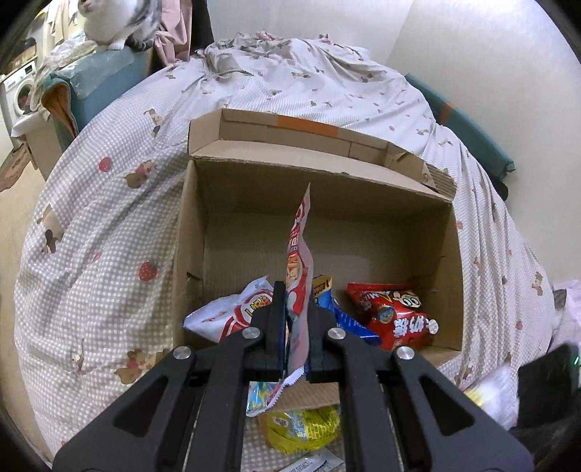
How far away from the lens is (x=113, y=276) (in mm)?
193

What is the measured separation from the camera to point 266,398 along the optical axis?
120mm

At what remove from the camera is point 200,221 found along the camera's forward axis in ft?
0.652

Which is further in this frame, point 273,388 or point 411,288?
point 411,288

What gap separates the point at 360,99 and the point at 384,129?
340 millimetres

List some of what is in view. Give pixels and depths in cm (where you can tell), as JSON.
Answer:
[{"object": "white-red bag", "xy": [232, 312], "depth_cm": 14.7}, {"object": "checked bedspread", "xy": [101, 254], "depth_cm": 20.1}, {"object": "thin red-and-white snack packet", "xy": [299, 254]}, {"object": "red bag", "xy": [395, 316], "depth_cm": 20.1}, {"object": "yellow bag", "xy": [305, 428]}, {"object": "blue bag", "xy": [345, 316]}]

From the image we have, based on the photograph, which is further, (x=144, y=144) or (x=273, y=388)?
(x=144, y=144)

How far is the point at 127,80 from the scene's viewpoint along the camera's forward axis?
1.052 ft

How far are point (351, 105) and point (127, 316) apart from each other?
0.785 metres

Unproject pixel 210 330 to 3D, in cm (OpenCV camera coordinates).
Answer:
(-5.3, 6.4, 13.0)

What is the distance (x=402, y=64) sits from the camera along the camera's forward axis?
3.683 ft

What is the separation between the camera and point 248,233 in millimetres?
247

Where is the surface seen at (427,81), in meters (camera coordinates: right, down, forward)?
(0.891, -0.990, 1.001)

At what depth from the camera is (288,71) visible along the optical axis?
2.327ft

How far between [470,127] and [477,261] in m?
0.911

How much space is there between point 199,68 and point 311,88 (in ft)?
1.425

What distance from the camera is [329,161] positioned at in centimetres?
21.6

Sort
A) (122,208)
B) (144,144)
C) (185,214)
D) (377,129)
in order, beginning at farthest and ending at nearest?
(377,129) > (144,144) > (122,208) > (185,214)
